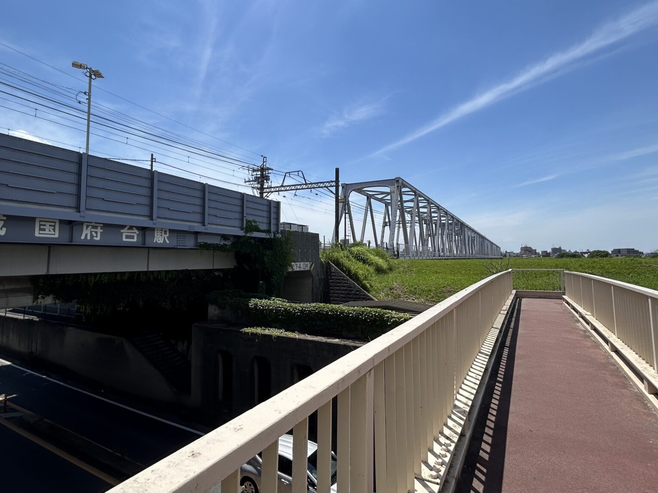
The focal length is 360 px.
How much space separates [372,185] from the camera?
45.4 meters

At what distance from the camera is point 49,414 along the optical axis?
46.8ft

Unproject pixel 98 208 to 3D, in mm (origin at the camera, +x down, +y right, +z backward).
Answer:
(-1011, -6090, -9263)

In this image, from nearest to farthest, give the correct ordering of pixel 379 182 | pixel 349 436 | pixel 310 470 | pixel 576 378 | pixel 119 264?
pixel 349 436 < pixel 576 378 < pixel 310 470 < pixel 119 264 < pixel 379 182

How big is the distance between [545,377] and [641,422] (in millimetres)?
1296

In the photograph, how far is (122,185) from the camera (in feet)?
32.4

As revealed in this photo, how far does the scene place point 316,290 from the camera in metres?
21.3

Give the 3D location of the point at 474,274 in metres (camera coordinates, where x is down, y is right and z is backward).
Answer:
(1.60, 8.36, -21.39)

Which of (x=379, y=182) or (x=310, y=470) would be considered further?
(x=379, y=182)

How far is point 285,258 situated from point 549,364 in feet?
44.2

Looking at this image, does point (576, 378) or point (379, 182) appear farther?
point (379, 182)

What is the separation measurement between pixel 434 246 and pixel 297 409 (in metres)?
59.7

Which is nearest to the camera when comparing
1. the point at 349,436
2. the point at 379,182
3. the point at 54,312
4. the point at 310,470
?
the point at 349,436

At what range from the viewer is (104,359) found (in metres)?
17.7

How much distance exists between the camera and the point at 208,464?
77cm

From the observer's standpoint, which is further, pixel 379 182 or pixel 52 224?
pixel 379 182

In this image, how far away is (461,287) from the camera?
56.4 feet

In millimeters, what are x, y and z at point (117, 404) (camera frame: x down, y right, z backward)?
(7193, -9648, -15985)

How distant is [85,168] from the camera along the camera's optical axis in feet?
28.8

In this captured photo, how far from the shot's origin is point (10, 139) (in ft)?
24.0

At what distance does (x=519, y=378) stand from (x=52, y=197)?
32.9 feet

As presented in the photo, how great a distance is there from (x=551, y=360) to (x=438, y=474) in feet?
13.9

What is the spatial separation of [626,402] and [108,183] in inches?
440
